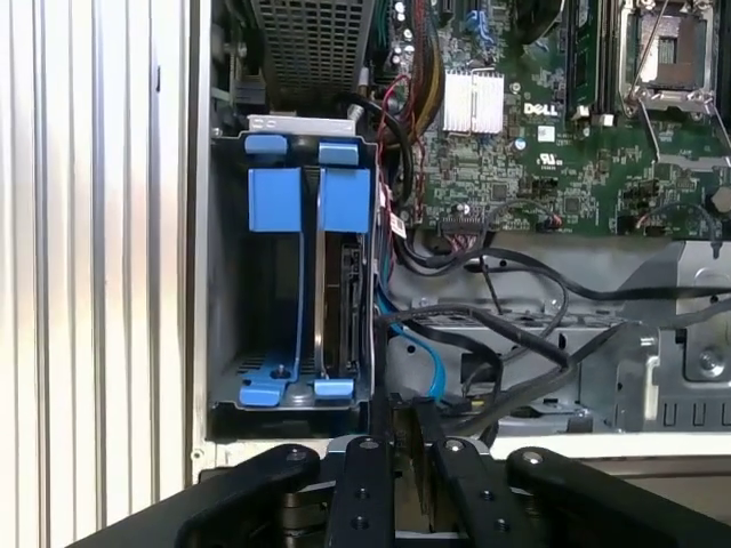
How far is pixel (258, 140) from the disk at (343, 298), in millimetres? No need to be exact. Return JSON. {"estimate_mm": 73}
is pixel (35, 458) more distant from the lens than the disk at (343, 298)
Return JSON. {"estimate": true}
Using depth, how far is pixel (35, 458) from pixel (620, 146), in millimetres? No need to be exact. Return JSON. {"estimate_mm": 492}
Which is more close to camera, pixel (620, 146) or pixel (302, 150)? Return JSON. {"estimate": "pixel (302, 150)"}
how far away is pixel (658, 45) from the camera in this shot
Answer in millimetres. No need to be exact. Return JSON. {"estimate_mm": 346}
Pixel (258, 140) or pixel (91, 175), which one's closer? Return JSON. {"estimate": "pixel (258, 140)"}
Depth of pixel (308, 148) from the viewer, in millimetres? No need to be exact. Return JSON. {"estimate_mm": 193}
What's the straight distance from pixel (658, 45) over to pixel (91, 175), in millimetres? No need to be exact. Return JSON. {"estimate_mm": 437}
